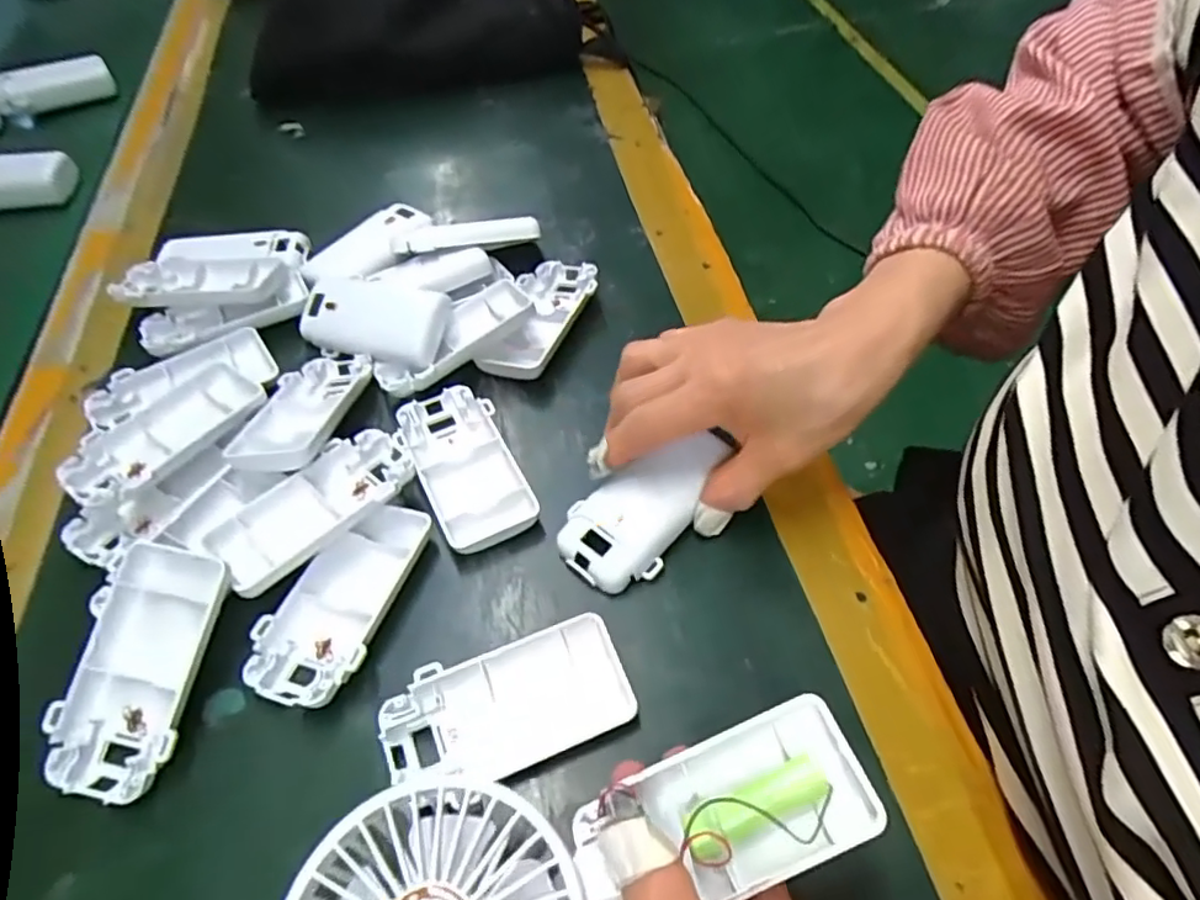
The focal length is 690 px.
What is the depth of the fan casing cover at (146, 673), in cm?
27.8
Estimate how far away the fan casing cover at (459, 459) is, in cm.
35.0
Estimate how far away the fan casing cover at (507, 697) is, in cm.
27.4
